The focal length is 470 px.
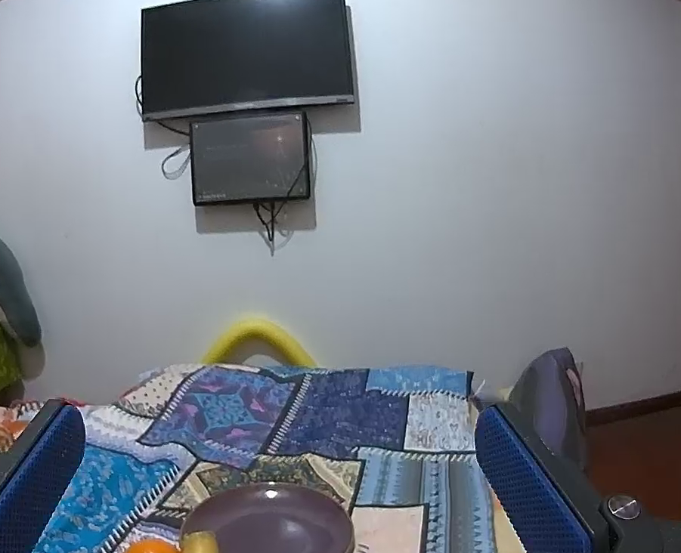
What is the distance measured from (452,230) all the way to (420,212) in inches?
5.11

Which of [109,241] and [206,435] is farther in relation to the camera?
[109,241]

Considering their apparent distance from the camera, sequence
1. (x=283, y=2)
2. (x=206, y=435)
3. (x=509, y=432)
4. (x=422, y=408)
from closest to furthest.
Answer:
1. (x=509, y=432)
2. (x=206, y=435)
3. (x=422, y=408)
4. (x=283, y=2)

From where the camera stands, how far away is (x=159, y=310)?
5.242ft

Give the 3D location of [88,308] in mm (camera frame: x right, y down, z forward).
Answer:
(-947, 123, 1585)

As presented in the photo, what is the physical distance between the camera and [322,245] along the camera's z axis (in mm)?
1587

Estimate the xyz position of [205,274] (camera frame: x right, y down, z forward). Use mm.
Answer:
(-471, -7, 1587)

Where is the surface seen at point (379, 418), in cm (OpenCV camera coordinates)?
(6.7, 23.3, 74.5)

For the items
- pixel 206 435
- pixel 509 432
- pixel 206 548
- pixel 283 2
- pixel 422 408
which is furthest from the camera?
pixel 283 2

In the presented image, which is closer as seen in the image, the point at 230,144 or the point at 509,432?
the point at 509,432

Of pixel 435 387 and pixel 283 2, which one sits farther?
pixel 283 2

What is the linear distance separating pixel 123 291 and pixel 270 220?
0.61 metres

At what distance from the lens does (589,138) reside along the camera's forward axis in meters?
1.56

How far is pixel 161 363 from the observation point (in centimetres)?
162.5

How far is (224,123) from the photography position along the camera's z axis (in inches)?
56.58

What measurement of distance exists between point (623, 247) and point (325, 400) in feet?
4.79

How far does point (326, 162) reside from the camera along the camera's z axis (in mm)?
1545

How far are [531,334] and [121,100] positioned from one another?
1.75 meters

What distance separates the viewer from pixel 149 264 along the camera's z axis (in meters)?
1.57

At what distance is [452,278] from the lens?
161.8cm

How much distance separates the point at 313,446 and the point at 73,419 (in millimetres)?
633

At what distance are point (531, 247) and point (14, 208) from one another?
199.1cm

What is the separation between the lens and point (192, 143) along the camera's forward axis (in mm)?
1446
